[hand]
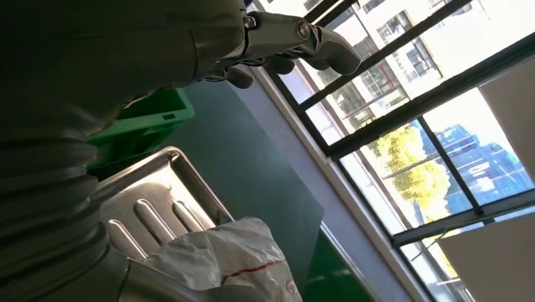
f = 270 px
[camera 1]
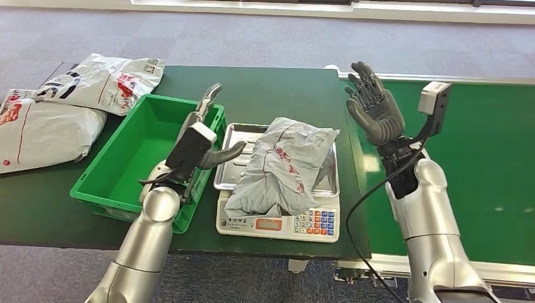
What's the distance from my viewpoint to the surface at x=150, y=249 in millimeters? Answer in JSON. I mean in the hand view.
{"answer_mm": 271}
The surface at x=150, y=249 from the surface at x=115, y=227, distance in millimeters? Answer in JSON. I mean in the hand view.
{"answer_mm": 40}
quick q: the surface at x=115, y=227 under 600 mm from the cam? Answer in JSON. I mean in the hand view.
{"answer": true}
